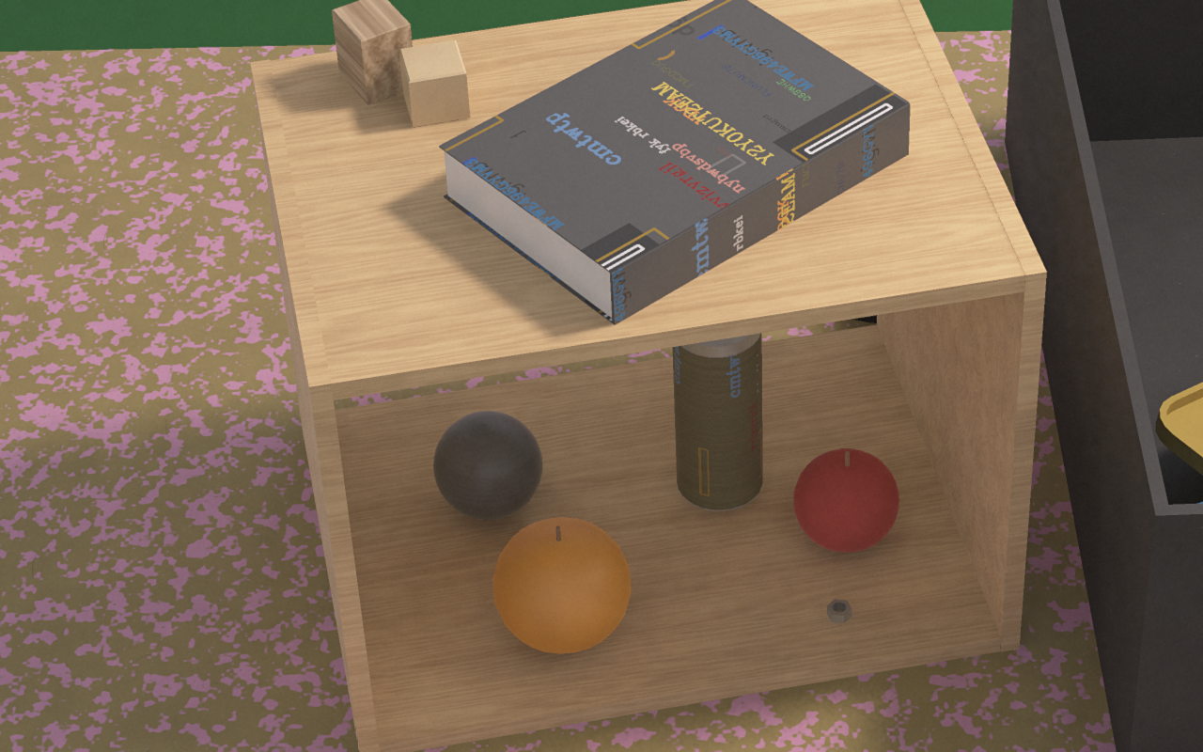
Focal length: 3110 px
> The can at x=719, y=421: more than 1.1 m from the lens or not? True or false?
True
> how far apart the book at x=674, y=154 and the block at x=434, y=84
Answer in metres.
0.15
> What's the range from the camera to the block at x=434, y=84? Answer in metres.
1.73
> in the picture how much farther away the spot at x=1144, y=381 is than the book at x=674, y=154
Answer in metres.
0.33
